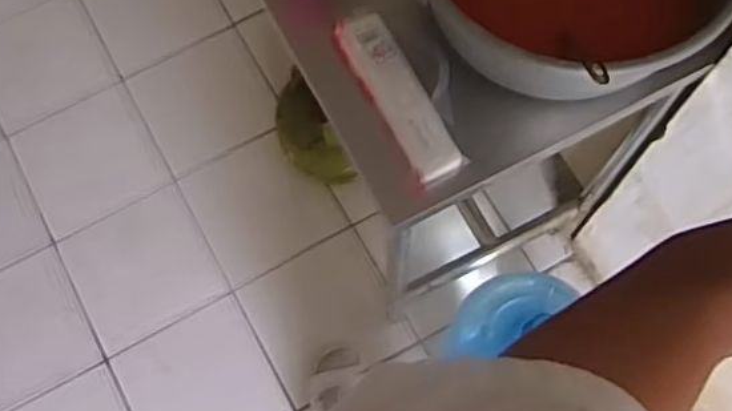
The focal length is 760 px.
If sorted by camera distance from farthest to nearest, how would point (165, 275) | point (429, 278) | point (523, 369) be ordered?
point (165, 275) → point (429, 278) → point (523, 369)

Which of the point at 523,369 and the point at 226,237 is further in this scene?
the point at 226,237

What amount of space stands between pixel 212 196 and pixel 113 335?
418mm

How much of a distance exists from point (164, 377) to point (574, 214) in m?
0.95

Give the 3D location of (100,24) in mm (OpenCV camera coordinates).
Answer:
(-669, -456, 1934)

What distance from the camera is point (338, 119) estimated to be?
3.017 ft

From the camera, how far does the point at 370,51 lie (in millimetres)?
907

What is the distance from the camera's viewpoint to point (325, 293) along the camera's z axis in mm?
1744

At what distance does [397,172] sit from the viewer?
0.90 meters

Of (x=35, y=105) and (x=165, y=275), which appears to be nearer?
(x=165, y=275)

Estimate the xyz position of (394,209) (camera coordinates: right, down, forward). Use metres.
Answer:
(0.034, 0.005, 0.902)

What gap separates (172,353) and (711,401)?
1.13 meters

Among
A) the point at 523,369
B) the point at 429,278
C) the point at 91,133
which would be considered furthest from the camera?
the point at 91,133

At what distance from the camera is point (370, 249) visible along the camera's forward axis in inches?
68.35

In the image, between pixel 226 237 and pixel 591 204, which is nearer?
pixel 591 204

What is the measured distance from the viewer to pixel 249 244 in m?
1.94

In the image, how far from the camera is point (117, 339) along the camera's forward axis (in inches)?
66.41

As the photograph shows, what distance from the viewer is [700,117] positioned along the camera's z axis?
39.76 inches

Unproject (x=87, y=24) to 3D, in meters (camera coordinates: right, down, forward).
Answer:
(-0.701, -0.455, 1.930)

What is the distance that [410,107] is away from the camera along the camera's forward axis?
881 millimetres

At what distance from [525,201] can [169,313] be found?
0.84m

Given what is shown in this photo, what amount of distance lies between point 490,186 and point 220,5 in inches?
32.71

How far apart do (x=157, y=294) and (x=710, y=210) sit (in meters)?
1.15
